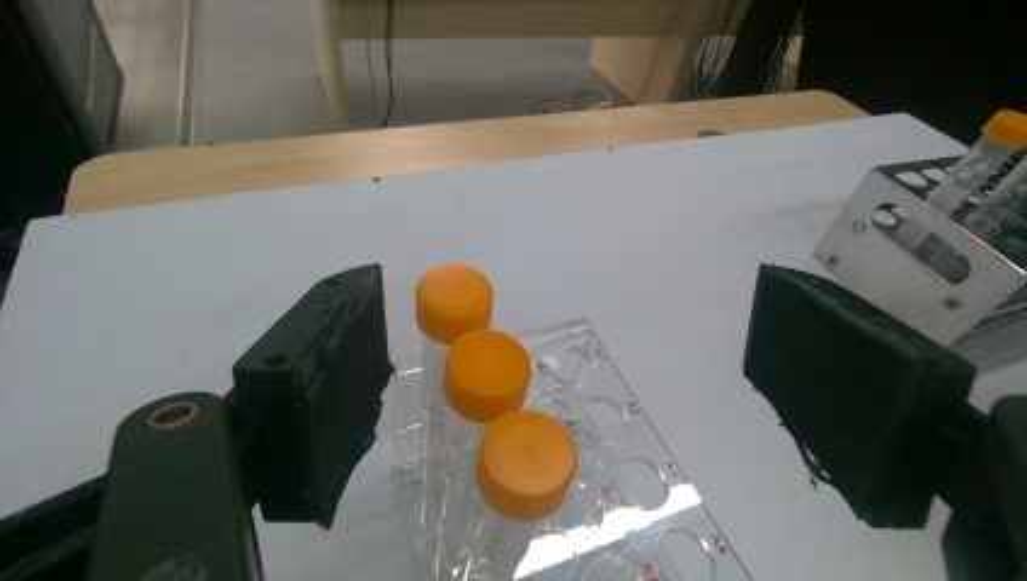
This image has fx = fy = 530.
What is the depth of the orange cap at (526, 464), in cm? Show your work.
Real span: about 2.2 cm
Opposite edges: (526, 412), (526, 521)
Span in the image = 521 - 412 = 109 px
Depth = focal length * real span / span in the image = 530 * 2.2 / 109 = 10.7 cm
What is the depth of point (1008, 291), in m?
0.276
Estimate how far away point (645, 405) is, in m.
0.268
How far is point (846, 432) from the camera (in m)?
0.083
